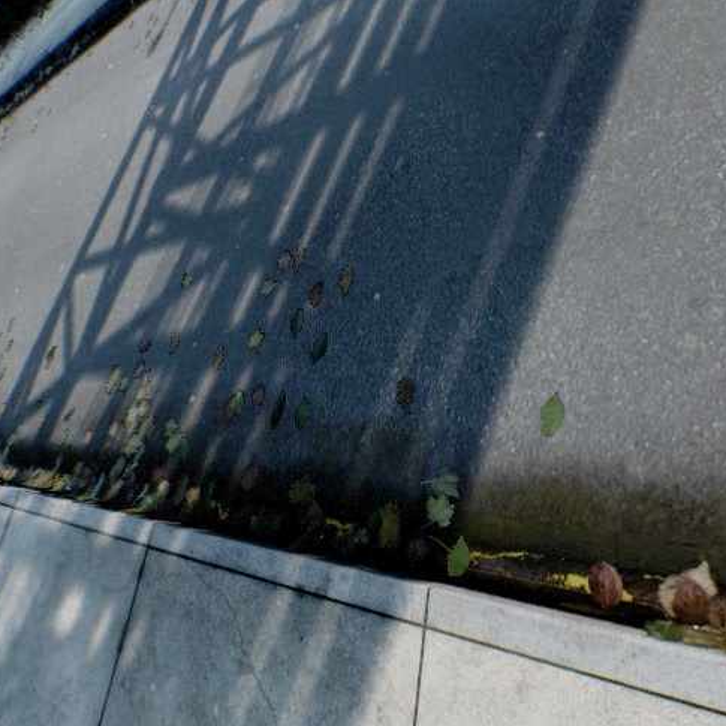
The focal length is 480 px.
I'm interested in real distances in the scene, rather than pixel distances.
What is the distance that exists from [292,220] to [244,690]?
109 inches

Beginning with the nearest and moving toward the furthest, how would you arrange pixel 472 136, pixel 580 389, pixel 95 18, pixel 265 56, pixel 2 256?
pixel 580 389, pixel 472 136, pixel 265 56, pixel 2 256, pixel 95 18

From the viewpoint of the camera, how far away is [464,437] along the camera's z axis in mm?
2139

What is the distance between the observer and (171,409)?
11.7 feet

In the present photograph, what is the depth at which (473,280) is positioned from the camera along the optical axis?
7.79 feet

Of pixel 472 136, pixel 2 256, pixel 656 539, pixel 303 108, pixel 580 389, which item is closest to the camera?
pixel 656 539

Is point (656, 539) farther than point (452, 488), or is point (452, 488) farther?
point (452, 488)

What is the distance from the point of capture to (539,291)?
2142 millimetres

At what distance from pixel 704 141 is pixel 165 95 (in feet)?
19.1

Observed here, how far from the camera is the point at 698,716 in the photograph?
1.26m

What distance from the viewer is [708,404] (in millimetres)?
1618

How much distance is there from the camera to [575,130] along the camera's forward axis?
2296 millimetres

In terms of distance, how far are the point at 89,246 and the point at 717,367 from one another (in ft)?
19.6

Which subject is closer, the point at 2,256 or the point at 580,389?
the point at 580,389

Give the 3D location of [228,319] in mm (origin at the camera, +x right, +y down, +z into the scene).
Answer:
(-956, -316, 3527)

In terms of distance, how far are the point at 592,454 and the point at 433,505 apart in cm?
71

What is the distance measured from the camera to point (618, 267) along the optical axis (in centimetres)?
196

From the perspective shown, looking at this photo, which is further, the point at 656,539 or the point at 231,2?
the point at 231,2

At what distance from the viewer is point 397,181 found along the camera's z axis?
294 centimetres

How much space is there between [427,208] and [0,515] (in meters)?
4.20

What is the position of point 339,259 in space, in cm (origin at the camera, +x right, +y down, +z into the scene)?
(-14, -65, 303)

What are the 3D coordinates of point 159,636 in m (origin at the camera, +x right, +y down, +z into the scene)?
(-1.05, 1.43, 2.60)

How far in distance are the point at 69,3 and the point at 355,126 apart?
10440 millimetres
